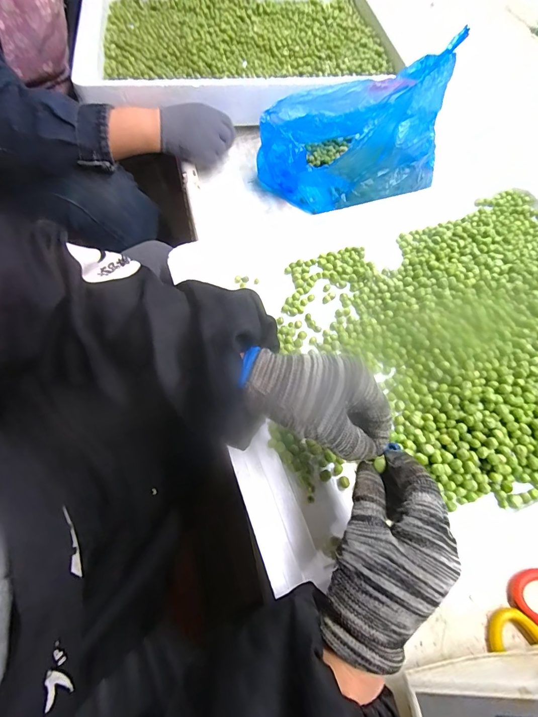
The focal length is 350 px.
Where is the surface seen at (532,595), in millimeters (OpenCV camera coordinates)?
(253, 228, 335)

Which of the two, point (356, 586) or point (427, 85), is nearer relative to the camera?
point (356, 586)

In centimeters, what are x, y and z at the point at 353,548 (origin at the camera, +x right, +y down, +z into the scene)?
(5.4, 12.1, 22.3)

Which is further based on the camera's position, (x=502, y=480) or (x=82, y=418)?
(x=82, y=418)

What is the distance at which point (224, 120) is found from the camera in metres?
0.539

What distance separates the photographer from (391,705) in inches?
8.74

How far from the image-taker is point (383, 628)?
0.658 feet

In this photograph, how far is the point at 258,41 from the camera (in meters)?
0.655

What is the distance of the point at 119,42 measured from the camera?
634 millimetres

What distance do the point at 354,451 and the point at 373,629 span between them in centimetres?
10.0

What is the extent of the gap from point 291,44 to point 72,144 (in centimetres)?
46.0

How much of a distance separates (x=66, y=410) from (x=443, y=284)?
474 mm

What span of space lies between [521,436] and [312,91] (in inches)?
21.11

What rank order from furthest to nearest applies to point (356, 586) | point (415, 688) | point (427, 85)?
point (427, 85), point (415, 688), point (356, 586)

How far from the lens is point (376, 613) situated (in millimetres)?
201

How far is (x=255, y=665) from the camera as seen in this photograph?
0.690ft

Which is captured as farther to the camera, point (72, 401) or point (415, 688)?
point (72, 401)

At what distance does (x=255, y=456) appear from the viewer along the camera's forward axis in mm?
328

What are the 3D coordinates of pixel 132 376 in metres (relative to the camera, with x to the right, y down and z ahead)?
(-0.116, 0.016, 0.295)

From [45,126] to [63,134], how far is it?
0.070ft

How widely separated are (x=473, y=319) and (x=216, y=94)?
1.652 ft

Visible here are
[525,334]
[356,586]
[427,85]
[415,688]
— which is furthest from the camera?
[427,85]

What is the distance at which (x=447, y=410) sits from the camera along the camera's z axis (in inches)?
14.05
